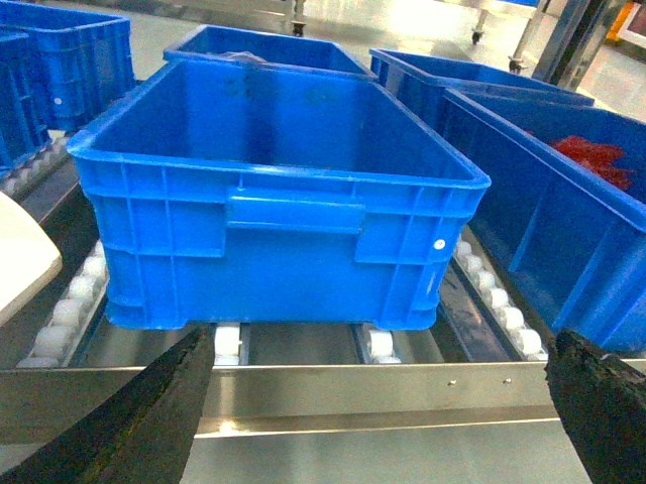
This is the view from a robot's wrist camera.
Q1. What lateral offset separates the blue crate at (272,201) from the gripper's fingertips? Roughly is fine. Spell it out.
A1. five centimetres left

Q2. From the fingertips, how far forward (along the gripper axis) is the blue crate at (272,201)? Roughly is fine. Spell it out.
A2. nineteen centimetres

